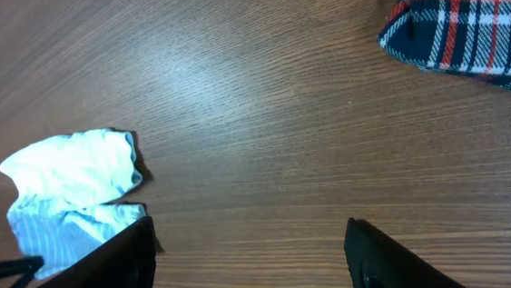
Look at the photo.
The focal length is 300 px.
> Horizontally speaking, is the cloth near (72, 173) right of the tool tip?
No.
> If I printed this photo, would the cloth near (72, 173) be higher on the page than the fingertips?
Yes.
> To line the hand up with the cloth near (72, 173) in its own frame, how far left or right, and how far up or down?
Left: 246 millimetres and down: 148 millimetres.
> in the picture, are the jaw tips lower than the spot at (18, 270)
No.
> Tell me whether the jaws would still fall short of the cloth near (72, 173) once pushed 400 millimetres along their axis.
No.
